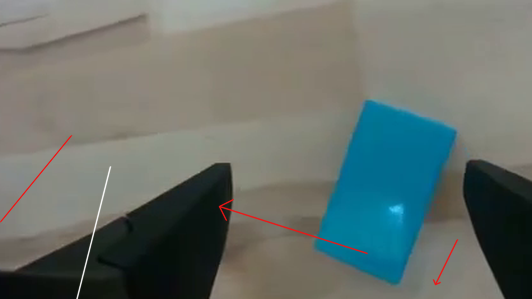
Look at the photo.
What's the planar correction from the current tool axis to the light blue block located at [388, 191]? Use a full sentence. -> Depth aside, aligning with the light blue block located at [388, 191] needs a move of 1.6 centimetres to the right and 2.8 centimetres down.
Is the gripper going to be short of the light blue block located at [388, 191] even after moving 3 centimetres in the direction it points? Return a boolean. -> true
